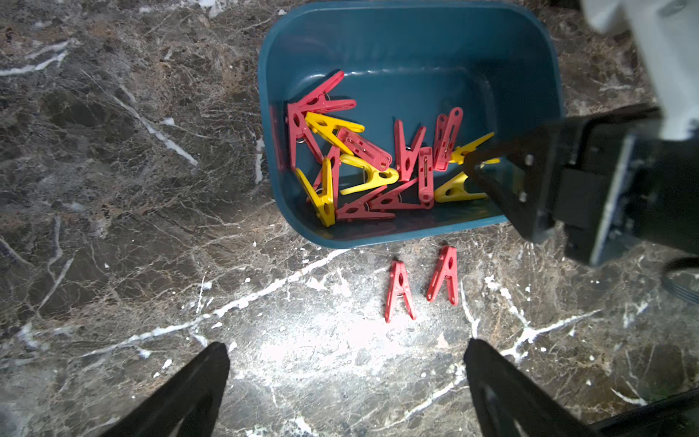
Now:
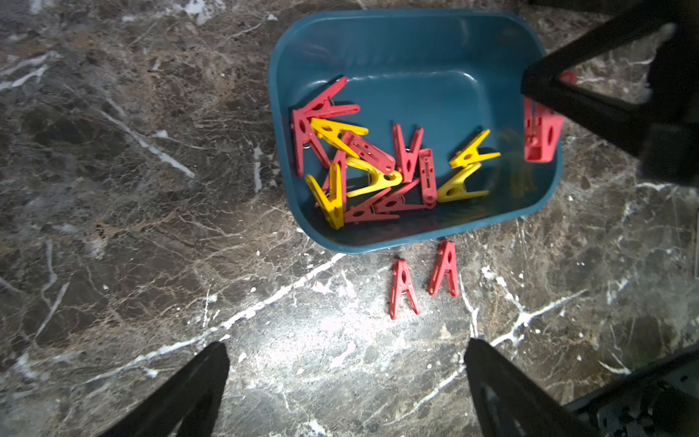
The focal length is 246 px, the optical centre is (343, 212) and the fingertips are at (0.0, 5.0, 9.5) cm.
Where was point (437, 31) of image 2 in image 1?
[439, 24]
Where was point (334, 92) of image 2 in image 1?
[331, 87]
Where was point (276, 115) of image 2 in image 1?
[264, 106]
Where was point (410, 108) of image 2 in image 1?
[410, 106]
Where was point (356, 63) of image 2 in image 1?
[354, 57]
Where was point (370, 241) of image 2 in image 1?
[361, 237]
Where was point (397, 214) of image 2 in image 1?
[393, 212]
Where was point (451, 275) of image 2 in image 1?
[451, 282]
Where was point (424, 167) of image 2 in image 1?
[423, 165]
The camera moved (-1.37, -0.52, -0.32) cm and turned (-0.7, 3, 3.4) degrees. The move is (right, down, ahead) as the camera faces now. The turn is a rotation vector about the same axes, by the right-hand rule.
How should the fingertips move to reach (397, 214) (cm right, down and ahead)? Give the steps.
Same point in image 1: (393, 212)
Lens distortion: small, but non-square pixels can throw off triangulation
Depth ≈ 24.5 cm
Right of the camera = (x - centre x) · depth / focal length = (397 - 343) · 24.5 / 246 = 5.4 cm
Down from the camera = (y - centre y) · depth / focal length = (214 - 212) · 24.5 / 246 = 0.2 cm
Offset = (right, down, depth) - fingertips = (5.4, 0.2, 24.5) - (0.0, 5.0, 9.5) = (5.4, -4.8, 15.0) cm
Between the fingers? no
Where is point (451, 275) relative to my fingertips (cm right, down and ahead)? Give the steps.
Same point in image 1: (451, 282)
Lens distortion: small
Without the rotation = (451, 282) rotated by (0.7, -3, -3.4) degrees = (439, 271)
Disparity in x = 439 - 451 = -12 px
Pixels from centre = 439 - 343 = 96 px
Depth = (focal length · move right - pixels from centre · move ahead) / disparity = (246 · (-1.37) - 96 · (-0.32)) / (-12) = (-337.02 - (-30.72)) / (-12) = -306.3 / (-12) = 25.5 cm
Right of the camera ≈ 11.2 cm
Down from the camera ≈ 6.2 cm
Offset = (right, down, depth) - fingertips = (11.2, 6.2, 25.5) - (0.0, 5.0, 9.5) = (11.2, 1.2, 16.0) cm
Between the fingers? no
